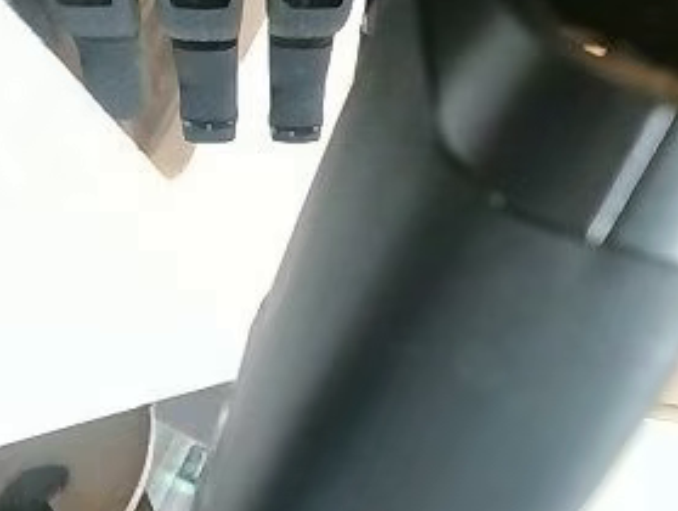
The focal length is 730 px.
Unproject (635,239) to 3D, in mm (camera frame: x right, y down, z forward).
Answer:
(20, -1, 52)

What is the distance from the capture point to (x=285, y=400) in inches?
2.62

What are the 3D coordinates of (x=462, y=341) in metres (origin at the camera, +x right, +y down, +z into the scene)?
(0.009, 0.006, 0.057)

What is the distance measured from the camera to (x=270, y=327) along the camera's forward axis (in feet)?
0.225

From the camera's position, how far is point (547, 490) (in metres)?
0.067

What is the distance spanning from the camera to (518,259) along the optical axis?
0.174 ft

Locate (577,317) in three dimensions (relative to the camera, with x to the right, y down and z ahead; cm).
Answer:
(1.7, 0.4, 5.6)

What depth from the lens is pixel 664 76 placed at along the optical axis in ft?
0.157

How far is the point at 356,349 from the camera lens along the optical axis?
0.198 ft

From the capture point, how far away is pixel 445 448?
6.3 centimetres

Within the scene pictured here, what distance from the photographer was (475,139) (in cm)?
5.1

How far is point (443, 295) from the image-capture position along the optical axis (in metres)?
0.056
